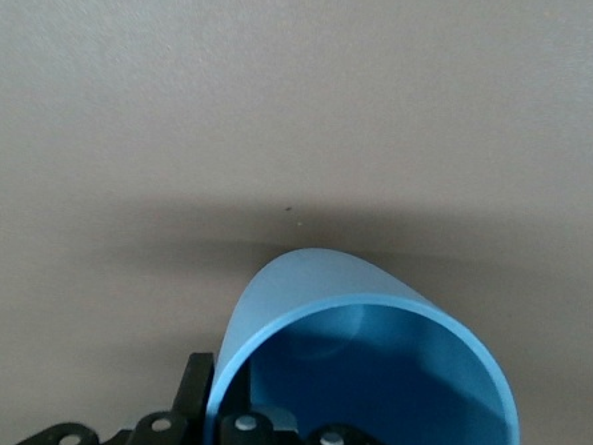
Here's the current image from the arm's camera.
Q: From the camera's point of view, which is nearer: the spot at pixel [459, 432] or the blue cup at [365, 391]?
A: The spot at pixel [459, 432]
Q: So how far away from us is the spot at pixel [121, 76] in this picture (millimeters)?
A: Roughly 194mm
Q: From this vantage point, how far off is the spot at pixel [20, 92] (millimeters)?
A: Roughly 191mm
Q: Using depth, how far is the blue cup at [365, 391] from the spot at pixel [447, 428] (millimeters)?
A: Roughly 43mm
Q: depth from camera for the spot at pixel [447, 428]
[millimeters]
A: Roughly 161mm
